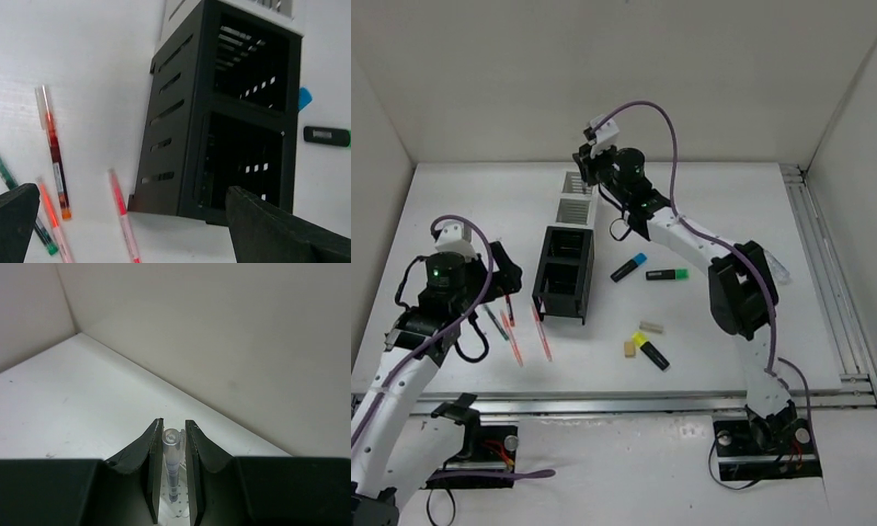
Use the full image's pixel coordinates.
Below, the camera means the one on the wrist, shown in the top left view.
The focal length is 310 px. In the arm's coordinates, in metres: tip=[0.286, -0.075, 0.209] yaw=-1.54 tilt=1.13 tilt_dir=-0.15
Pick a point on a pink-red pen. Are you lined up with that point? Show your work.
Pink-red pen: pixel (129, 237)
Going straight down, the gripper lands at: (73, 207)
Offset right in the image ≈ 0.060 m
Offset up in the image ≈ -0.032 m
Image right, in the arm's axes = (cos(yaw), sin(yaw)) = (cos(-1.54), sin(-1.54)) = (0.031, -1.000)
Image up, in the arm's axes = (-sin(yaw), cos(yaw)) = (1.000, 0.031)
Move = offset right × image right + offset up × image up = 0.060 × (0.031, -1.000) + (-0.032) × (1.000, 0.031) = (-0.030, -0.061) m
Goal = tip + move = (0.286, -0.075) + (-0.030, -0.061) = (0.256, -0.136) m
Length of the move = √((-0.030)² + (-0.061)²) = 0.068 m
Lined up (within 0.02 m)? 0.068 ≥ 0.02, so no
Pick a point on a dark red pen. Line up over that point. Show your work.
Dark red pen: pixel (54, 158)
Going straight down, the gripper lands at: (73, 207)
Offset right in the image ≈ -0.023 m
Offset up in the image ≈ 0.049 m
Image right, in the arm's axes = (cos(yaw), sin(yaw)) = (cos(-1.54), sin(-1.54)) = (0.031, -1.000)
Image up, in the arm's axes = (-sin(yaw), cos(yaw)) = (1.000, 0.031)
Move = offset right × image right + offset up × image up = -0.023 × (0.031, -1.000) + 0.049 × (1.000, 0.031) = (0.048, 0.025) m
Goal = tip + move = (0.286, -0.075) + (0.048, 0.025) = (0.334, -0.050) m
Length of the move = √(0.048² + 0.025²) = 0.054 m
Lined up to begin with (within 0.02 m)? 0.054 ≥ 0.02, so no
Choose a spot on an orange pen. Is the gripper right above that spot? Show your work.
Orange pen: pixel (63, 249)
Going straight down, the gripper lands at: (73, 207)
Offset right in the image ≈ -0.009 m
Offset up in the image ≈ -0.043 m
Image right, in the arm's axes = (cos(yaw), sin(yaw)) = (cos(-1.54), sin(-1.54)) = (0.031, -1.000)
Image up, in the arm's axes = (-sin(yaw), cos(yaw)) = (1.000, 0.031)
Move = offset right × image right + offset up × image up = -0.009 × (0.031, -1.000) + (-0.043) × (1.000, 0.031) = (-0.043, 0.008) m
Goal = tip + move = (0.286, -0.075) + (-0.043, 0.008) = (0.243, -0.067) m
Length of the move = √((-0.043)² + 0.008²) = 0.044 m
Lined up (within 0.02 m)? 0.044 ≥ 0.02, so no
